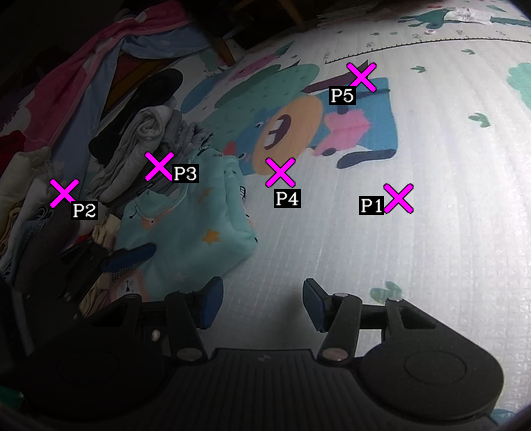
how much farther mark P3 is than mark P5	66 mm
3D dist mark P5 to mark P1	243 mm
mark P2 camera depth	350 mm
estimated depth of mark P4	274 mm
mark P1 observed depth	172 mm
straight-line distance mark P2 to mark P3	205 mm
